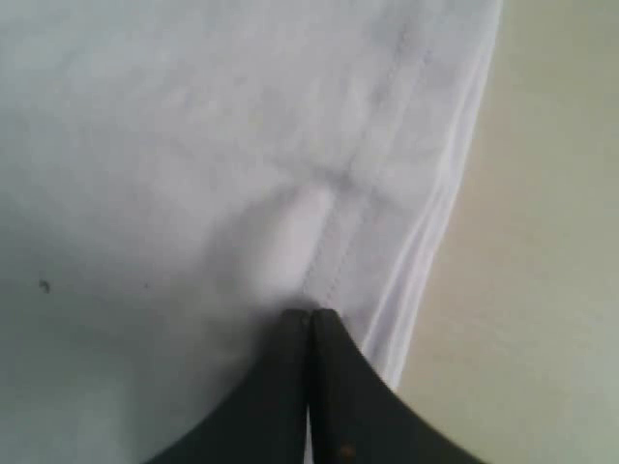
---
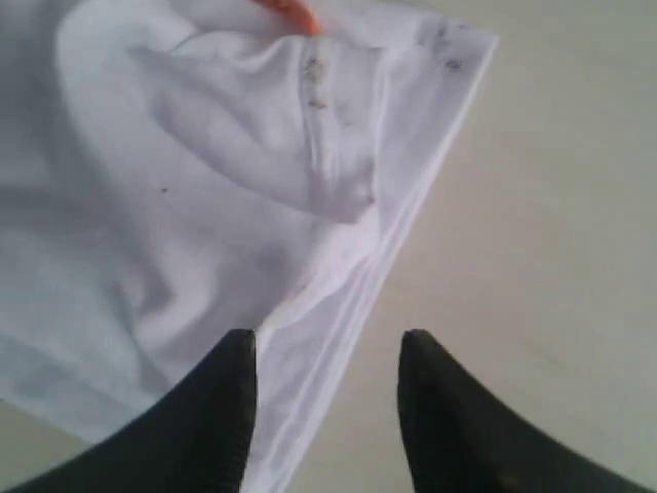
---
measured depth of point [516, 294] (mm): 193
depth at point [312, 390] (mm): 198
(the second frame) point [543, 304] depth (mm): 192
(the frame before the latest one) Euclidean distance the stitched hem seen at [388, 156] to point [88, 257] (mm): 72
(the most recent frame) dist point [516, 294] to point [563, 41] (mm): 96
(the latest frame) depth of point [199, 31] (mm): 209
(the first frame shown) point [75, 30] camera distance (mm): 118
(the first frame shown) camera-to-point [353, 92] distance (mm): 116
